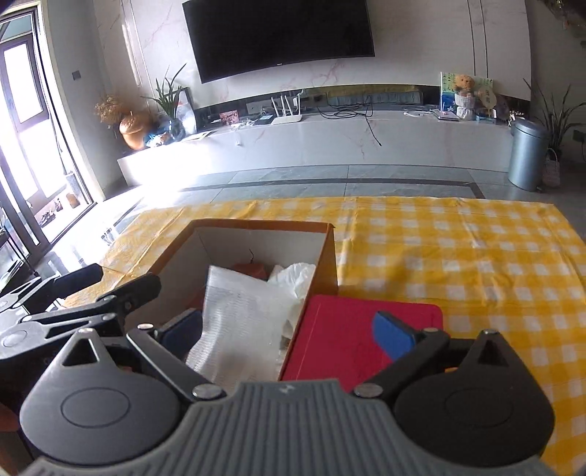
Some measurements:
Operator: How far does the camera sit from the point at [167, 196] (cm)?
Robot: I'd say 184.5 centimetres.
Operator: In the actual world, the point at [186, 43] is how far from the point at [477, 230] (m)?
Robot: About 2.165 metres apart.
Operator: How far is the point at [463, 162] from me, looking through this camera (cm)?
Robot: That's 141.6 centimetres.
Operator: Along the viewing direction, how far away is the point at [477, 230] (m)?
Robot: The point at [477, 230] sits about 0.423 metres away.
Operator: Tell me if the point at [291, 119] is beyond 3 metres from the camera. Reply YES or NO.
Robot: NO
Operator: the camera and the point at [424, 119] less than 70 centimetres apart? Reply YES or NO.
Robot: NO
